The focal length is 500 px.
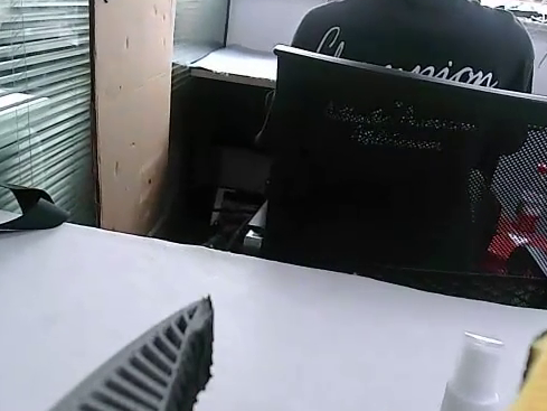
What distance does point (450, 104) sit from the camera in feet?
1.857

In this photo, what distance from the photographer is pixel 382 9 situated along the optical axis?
0.887 meters

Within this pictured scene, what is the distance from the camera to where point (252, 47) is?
2.077 meters

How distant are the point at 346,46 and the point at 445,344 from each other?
598 millimetres

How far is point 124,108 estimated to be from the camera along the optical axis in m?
1.150

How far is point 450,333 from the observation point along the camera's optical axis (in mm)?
476

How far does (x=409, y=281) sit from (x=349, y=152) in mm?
200

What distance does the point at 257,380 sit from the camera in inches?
15.23

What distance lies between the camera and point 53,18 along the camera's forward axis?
877 millimetres

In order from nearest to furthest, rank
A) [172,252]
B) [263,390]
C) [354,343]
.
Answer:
[263,390], [354,343], [172,252]

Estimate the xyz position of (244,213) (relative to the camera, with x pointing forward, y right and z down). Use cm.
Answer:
(201.1, -11.7, 3.1)

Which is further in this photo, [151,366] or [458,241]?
[458,241]

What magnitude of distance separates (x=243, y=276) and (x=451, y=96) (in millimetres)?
300

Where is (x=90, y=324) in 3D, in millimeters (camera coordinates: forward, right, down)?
(416, -153, 99)

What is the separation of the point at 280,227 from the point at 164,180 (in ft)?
2.821

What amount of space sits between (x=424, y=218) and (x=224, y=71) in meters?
1.152

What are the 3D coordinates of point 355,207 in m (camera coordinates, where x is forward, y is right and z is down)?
(0.676, 0.109, 0.003)

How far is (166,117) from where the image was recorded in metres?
1.445

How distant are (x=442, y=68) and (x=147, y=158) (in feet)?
2.582

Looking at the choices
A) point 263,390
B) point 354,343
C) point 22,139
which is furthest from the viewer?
point 22,139

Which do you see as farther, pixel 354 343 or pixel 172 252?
pixel 172 252

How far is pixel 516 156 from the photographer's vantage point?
601 mm

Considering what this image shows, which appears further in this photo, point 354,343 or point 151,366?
point 354,343
